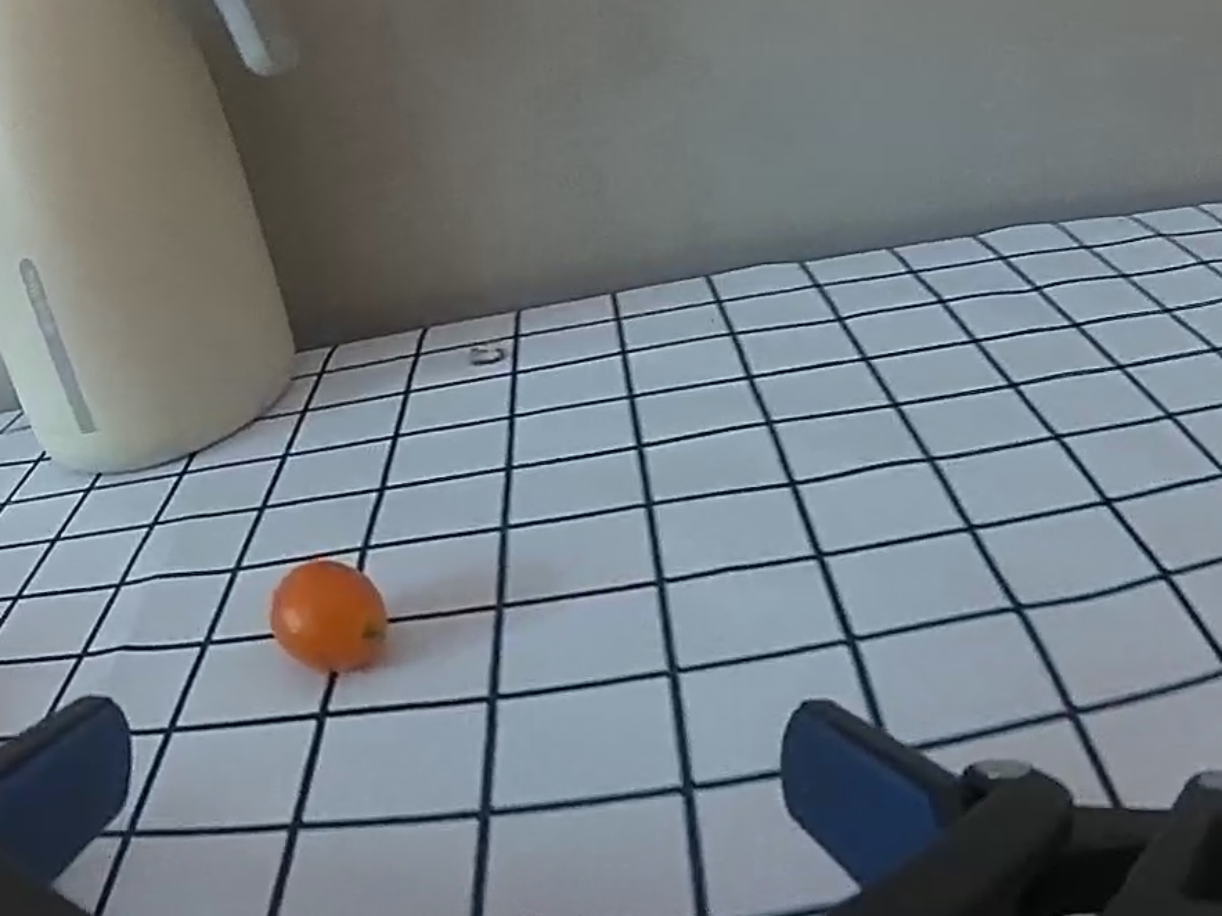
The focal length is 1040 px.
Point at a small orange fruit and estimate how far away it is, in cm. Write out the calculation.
Position in the image: (327, 613)
Opposite edges: (270, 616), (386, 616)
Span in pixels = 386 - 270 = 116 px
True span ≈ 3.3 cm
Depth = focal length · true span / span in pixels = 1040 · 3.3 / 116 = 29.6 cm
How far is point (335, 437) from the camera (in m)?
0.420
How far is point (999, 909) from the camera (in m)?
0.069
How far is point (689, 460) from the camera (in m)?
0.344
